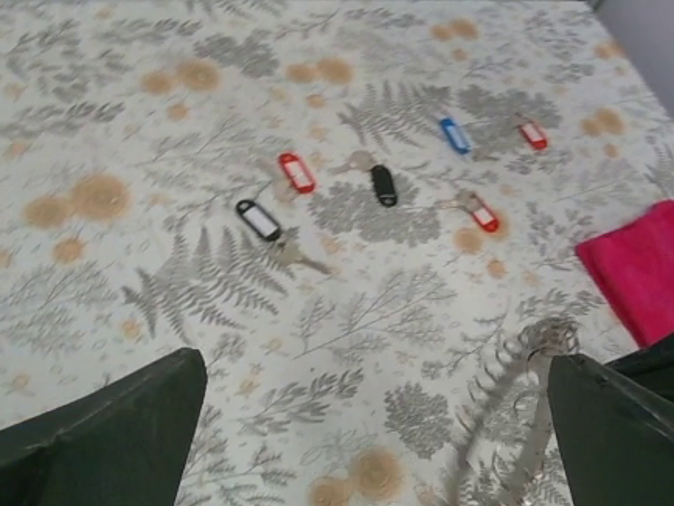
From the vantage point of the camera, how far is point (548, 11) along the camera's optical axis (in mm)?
858

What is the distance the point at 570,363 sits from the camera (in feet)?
0.435

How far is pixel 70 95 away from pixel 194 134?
11.0cm

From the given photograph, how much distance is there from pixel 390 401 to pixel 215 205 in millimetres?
225

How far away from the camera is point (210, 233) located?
0.521 m

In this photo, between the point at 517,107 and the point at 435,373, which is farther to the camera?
the point at 517,107

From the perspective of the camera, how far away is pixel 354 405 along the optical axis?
471 mm

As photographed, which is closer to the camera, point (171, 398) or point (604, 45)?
point (171, 398)

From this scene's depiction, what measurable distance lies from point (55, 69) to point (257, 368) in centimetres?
33.4

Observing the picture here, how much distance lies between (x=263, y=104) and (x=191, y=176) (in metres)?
0.117

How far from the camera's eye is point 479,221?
1.994 feet

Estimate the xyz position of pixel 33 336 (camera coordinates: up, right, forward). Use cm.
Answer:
(-5.9, -21.3, 44.0)

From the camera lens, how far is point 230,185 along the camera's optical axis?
0.553m

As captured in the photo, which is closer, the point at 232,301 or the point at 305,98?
the point at 232,301

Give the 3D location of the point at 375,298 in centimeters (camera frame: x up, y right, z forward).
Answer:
(-4.1, 3.4, 52.8)

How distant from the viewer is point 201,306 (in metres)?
0.484

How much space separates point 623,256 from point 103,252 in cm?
49.7

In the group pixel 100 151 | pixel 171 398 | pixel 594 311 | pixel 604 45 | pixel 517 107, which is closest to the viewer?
pixel 171 398

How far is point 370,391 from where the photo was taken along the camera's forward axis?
0.481 metres

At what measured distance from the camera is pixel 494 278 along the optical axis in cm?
57.4

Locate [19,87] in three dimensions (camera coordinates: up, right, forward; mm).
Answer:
(142, -273, 551)

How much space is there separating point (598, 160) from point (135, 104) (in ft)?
1.697

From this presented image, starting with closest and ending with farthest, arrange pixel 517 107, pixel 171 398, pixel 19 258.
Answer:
pixel 171 398, pixel 19 258, pixel 517 107
